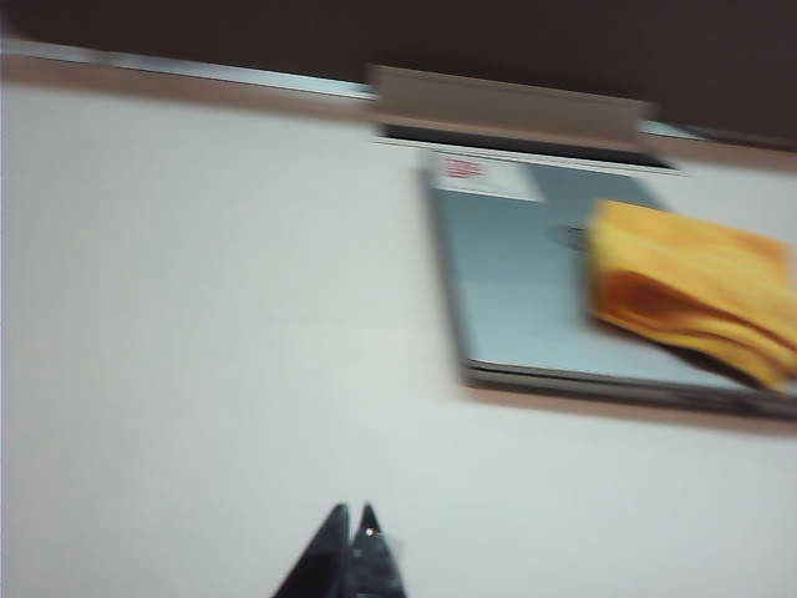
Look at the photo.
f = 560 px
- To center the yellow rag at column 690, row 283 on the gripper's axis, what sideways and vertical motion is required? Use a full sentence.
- Aligning the claw with the yellow rag at column 690, row 283 in gripper coordinates takes 18.2 cm to the right and 8.3 cm down.
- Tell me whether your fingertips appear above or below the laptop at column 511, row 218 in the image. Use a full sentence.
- In the image, the fingertips are below the laptop at column 511, row 218.
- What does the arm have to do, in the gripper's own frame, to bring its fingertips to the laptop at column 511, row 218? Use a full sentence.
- The fingertips will meet the laptop at column 511, row 218 after a gripper-frame move of 9.0 cm to the right, 8.8 cm down and 37.9 cm forward.
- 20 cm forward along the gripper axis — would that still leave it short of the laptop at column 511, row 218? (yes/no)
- yes
